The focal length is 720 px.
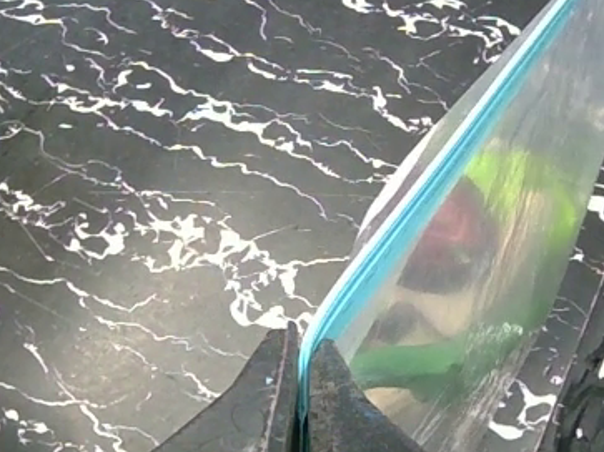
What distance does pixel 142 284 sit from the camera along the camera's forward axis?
1.624 ft

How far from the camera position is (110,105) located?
572mm

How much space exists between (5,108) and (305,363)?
52.5 centimetres

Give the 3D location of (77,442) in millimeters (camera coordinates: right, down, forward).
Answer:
(-140, 136, 445)

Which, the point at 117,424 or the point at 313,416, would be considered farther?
the point at 117,424

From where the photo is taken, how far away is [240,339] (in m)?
0.471

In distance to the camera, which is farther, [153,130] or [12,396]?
[153,130]

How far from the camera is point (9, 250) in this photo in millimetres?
515

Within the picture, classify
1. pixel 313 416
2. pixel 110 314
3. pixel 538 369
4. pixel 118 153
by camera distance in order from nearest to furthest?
pixel 313 416
pixel 538 369
pixel 110 314
pixel 118 153

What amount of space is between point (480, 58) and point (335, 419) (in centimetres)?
51.8

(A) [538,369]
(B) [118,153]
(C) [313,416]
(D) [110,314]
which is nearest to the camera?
(C) [313,416]

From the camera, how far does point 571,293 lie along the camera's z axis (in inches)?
18.45

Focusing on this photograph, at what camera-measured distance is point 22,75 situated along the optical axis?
0.594m

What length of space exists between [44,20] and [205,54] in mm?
149

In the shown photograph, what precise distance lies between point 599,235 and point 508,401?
0.138 m

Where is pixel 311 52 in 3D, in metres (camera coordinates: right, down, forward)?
(0.009, -0.139, 0.584)

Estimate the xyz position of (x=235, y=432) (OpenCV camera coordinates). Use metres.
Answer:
(-0.008, 0.026, 0.090)

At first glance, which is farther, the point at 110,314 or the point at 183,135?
the point at 183,135

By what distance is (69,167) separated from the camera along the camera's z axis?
547mm

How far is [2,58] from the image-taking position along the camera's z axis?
60.5cm

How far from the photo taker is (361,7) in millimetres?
604

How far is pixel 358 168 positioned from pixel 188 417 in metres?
0.213

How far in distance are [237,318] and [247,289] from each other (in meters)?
0.021
